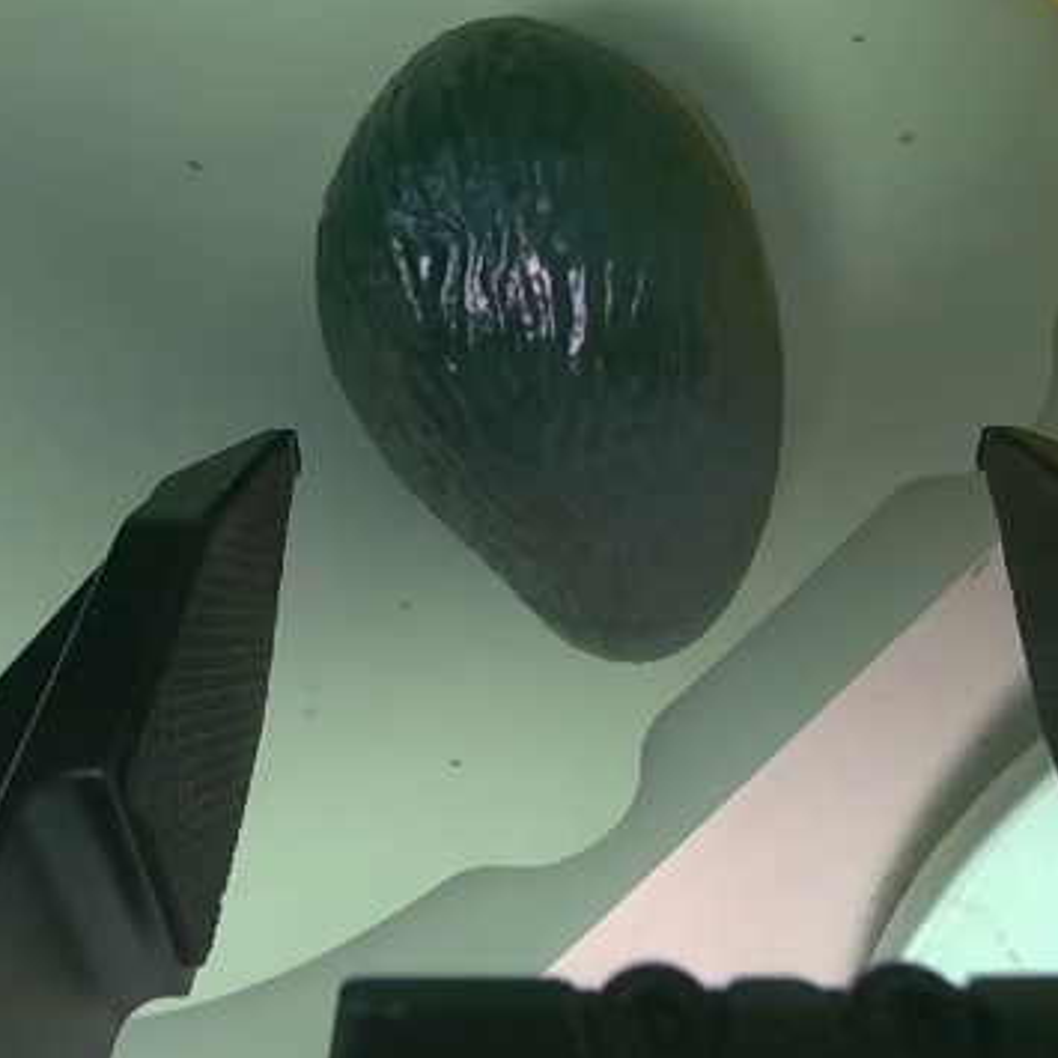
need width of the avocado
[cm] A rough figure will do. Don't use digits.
eight centimetres
